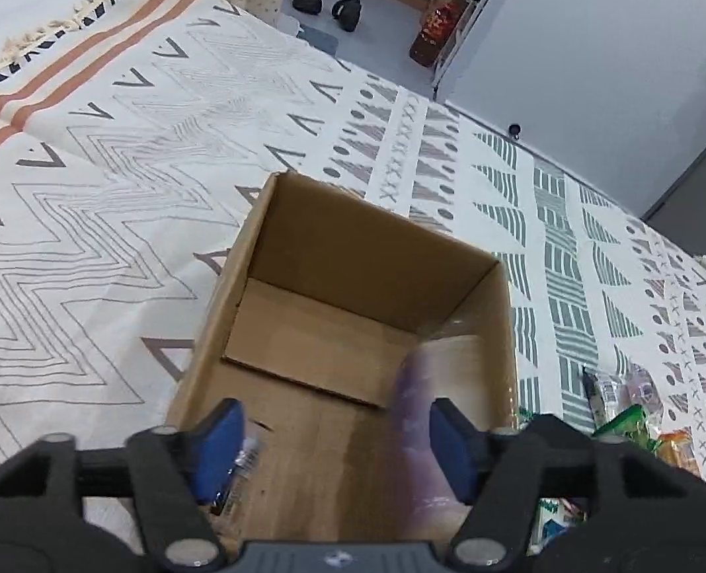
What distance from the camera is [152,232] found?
33.5 centimetres

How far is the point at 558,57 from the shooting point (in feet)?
4.445

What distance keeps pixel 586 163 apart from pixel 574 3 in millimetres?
594

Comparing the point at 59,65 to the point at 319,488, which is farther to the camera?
the point at 59,65

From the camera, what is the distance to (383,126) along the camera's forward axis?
0.568m

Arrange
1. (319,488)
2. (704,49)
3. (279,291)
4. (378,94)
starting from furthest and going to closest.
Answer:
(704,49)
(378,94)
(279,291)
(319,488)

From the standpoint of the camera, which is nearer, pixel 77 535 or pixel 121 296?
pixel 77 535

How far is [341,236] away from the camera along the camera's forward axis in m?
0.301

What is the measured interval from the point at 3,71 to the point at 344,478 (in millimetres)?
506

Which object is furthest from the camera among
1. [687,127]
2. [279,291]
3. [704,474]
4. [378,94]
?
[687,127]

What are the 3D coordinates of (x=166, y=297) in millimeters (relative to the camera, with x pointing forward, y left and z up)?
(304, 121, -7)

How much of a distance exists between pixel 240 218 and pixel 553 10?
1.375 metres

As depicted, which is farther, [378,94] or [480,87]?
[480,87]

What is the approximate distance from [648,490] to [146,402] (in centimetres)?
25.1

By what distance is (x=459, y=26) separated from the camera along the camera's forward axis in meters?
1.686

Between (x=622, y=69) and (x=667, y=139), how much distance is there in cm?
32.1

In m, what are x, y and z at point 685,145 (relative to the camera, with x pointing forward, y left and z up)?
(1.422, -1.199, 0.508)

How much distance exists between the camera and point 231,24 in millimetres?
572

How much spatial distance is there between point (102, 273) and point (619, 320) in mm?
523

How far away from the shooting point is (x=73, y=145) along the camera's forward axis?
1.195ft

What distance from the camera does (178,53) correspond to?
51.0 cm

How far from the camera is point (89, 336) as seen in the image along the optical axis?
26.5 cm

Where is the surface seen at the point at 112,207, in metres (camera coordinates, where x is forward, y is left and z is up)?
(0.337, 0.181, 0.060)
